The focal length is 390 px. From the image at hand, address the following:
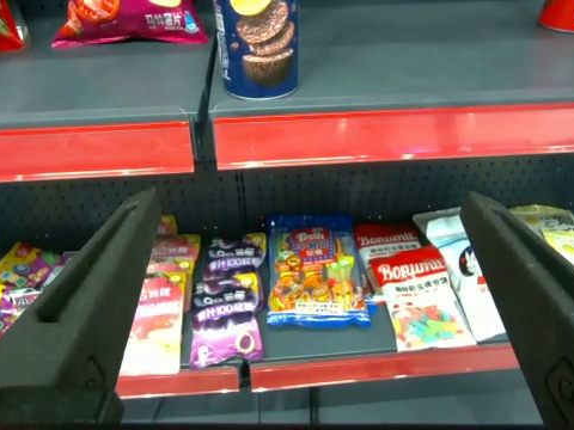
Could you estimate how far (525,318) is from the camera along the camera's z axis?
9.5 cm

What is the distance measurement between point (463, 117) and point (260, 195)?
469 mm

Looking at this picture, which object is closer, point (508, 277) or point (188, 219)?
point (508, 277)

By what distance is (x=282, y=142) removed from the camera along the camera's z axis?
11.87 inches

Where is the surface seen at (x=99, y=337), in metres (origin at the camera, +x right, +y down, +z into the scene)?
(-0.041, 0.027, 0.085)

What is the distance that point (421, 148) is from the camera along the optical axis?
12.19 inches

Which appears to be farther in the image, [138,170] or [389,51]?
[389,51]

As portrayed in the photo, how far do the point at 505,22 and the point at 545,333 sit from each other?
0.511 m

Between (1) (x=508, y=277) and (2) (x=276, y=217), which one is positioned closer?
(1) (x=508, y=277)

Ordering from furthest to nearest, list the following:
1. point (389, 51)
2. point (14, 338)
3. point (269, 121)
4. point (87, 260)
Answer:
point (389, 51) > point (269, 121) > point (87, 260) > point (14, 338)

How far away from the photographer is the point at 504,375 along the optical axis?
97.2 cm

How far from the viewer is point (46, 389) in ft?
0.212

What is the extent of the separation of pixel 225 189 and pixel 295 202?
13.8 centimetres

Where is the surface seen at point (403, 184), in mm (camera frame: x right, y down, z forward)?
(226, -58, 750)

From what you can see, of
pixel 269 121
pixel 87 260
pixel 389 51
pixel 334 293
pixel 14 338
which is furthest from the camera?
pixel 334 293

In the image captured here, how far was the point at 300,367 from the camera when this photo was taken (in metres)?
0.577

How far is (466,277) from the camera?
25.28 inches

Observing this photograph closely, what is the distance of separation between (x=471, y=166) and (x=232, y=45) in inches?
23.24

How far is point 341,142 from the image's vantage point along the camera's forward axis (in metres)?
0.304

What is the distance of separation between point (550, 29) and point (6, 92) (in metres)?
0.570

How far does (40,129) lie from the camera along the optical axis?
11.54 inches

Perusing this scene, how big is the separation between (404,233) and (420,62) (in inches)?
16.71

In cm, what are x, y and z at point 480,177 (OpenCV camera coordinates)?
(37.9, -7.3, 75.8)
